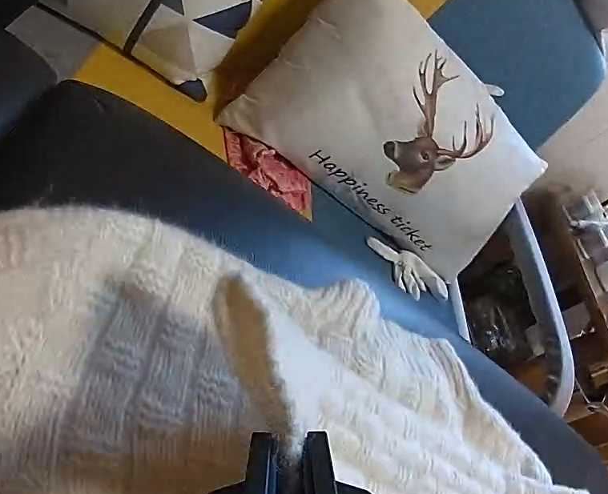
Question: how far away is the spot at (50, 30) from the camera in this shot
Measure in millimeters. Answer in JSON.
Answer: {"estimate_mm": 531}

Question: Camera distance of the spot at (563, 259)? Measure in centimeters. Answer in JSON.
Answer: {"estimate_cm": 123.3}

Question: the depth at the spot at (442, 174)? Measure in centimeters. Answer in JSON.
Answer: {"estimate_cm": 74.2}

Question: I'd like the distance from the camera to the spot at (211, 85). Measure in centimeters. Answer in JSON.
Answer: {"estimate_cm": 69.0}

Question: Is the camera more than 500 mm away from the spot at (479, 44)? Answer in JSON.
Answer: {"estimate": true}

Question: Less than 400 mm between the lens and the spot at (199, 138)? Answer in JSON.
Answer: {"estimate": false}

